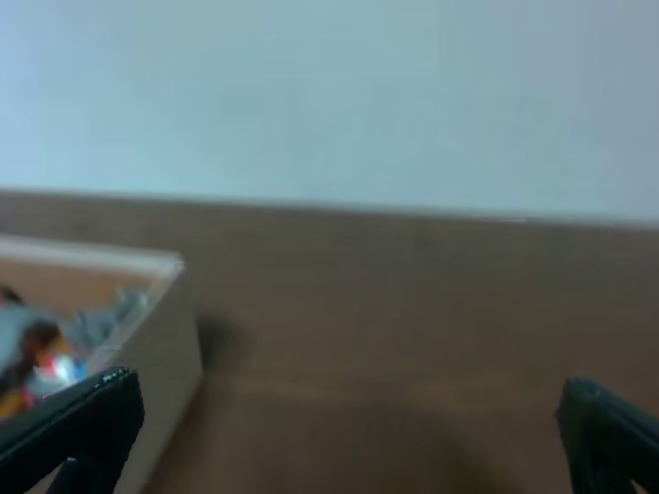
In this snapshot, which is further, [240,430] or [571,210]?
[571,210]

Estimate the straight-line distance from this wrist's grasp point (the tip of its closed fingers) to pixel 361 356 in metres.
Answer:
0.278

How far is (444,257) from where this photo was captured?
1.677ft

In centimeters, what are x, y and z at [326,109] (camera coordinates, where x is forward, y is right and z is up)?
(56.1, -0.4, 17.4)

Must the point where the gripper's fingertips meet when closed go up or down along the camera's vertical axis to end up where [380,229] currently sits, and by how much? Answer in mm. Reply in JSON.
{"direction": "up", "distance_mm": 56}

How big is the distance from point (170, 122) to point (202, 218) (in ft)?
0.433

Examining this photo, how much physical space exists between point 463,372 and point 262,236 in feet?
0.952

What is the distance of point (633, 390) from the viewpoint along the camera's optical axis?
0.337 meters

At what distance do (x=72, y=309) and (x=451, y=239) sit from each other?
0.407 m

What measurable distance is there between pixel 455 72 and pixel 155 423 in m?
0.483

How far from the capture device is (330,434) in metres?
0.299

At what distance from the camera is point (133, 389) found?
9.9 centimetres

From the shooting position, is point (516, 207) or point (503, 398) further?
point (516, 207)

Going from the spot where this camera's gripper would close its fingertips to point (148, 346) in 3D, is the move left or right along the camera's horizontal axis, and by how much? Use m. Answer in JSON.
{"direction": "left", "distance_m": 0.105}

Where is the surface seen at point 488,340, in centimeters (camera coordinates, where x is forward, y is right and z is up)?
(38.5, 13.9, -8.2)

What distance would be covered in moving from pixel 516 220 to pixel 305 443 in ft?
1.464

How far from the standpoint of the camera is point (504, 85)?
533 mm

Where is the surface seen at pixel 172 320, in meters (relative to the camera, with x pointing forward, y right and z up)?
(0.281, -0.098, -0.046)

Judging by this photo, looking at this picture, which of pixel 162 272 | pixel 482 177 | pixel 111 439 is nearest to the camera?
pixel 111 439

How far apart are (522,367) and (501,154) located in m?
0.315

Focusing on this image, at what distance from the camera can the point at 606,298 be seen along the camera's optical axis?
0.446 metres

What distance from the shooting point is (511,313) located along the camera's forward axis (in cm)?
41.9

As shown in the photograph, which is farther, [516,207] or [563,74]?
[516,207]

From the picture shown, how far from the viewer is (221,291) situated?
44.0 centimetres

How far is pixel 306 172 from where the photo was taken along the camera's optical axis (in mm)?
603

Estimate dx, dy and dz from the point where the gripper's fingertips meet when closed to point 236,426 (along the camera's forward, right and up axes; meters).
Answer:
(0.209, -0.066, -0.087)

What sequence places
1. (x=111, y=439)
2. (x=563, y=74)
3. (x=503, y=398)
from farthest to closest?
(x=563, y=74), (x=503, y=398), (x=111, y=439)
